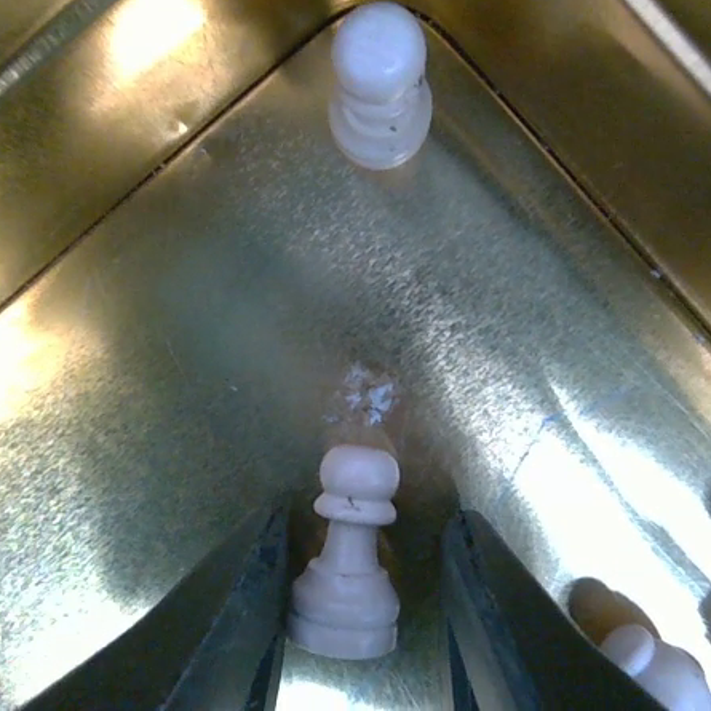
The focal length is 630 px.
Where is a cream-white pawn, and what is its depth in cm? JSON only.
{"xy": [342, 615], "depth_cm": 8.7}
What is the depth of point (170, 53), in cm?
7.5
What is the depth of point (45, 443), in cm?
9.9
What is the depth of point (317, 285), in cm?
9.9
